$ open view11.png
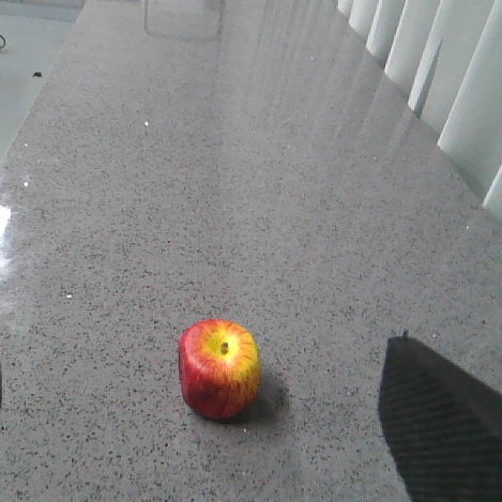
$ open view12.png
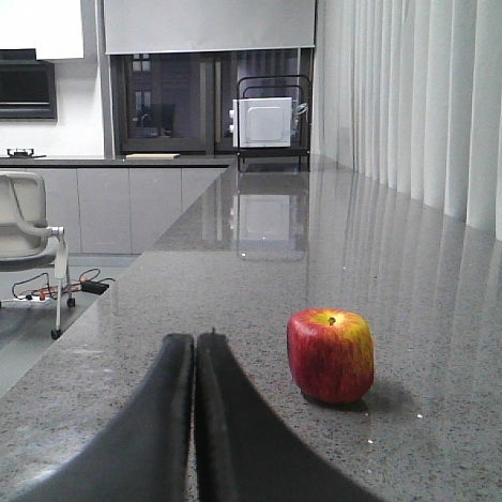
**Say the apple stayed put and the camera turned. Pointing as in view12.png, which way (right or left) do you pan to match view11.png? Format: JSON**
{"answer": "right"}

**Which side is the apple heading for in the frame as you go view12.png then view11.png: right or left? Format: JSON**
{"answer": "left"}

